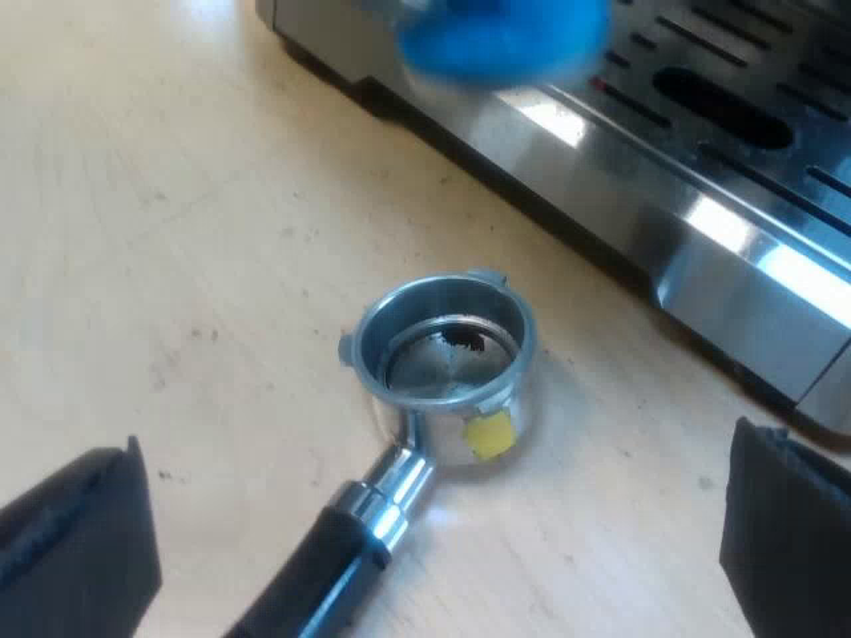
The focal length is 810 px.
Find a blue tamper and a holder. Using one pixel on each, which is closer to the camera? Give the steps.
Blue tamper: pixel (505, 40), depth ≈ 17.8 cm
Holder: pixel (446, 352), depth ≈ 28.3 cm
Compare the depths: 17.8 < 28.3
Closer: blue tamper
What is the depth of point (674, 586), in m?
0.245
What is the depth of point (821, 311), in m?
0.245
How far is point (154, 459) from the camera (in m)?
0.271
